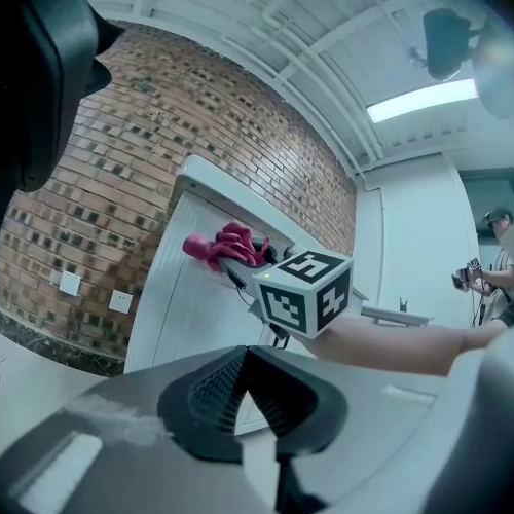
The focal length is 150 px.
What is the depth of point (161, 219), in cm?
64.7
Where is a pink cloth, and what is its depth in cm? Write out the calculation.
Position in the image: (231, 242)
Edges: (185, 252), (268, 240)
Size in the image = sqrt((268 - 185)^2 + (252 - 240)^2) = 84 px
True size ≈ 13.6 cm
Distance = focal length * true size / size in the image = 150 * 13.6 / 84 = 24.3 cm
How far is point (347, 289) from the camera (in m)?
0.145
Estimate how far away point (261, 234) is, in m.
0.358
